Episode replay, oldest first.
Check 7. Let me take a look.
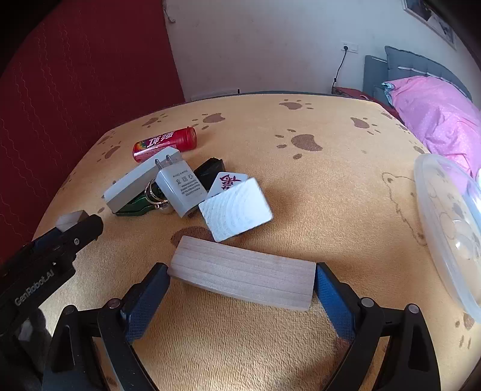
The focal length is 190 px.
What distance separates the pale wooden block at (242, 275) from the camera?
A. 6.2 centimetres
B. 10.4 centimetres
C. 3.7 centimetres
B
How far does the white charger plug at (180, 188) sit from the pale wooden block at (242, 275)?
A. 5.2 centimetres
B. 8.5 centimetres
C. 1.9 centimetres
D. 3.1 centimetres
B
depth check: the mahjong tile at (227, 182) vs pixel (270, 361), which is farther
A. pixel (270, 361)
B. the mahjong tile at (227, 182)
B
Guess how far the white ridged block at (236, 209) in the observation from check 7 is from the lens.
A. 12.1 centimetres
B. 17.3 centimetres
A
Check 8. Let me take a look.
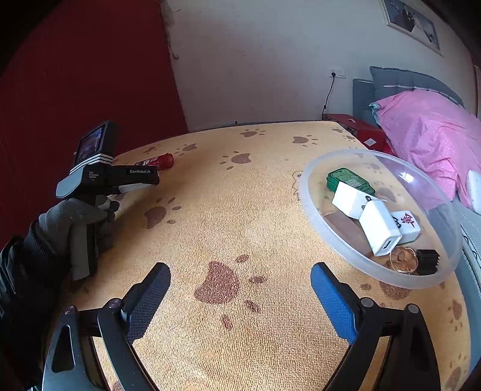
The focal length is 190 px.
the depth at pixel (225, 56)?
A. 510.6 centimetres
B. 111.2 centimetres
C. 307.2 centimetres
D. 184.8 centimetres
B
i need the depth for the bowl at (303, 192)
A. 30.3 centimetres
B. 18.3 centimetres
B
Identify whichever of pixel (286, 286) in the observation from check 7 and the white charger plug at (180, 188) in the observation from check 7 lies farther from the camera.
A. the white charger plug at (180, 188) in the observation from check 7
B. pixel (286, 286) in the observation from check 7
A
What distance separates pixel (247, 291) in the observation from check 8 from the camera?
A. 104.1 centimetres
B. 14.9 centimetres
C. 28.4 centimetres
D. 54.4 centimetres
B
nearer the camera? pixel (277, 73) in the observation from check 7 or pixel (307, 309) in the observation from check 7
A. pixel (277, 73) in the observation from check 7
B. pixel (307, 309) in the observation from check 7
B
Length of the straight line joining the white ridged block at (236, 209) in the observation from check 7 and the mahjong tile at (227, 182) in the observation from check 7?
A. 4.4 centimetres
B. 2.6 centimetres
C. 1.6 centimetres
A
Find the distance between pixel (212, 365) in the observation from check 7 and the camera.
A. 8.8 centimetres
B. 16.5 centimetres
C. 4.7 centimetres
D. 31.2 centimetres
A
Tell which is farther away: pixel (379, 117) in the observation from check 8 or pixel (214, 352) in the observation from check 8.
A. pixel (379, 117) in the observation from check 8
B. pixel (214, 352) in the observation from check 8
A
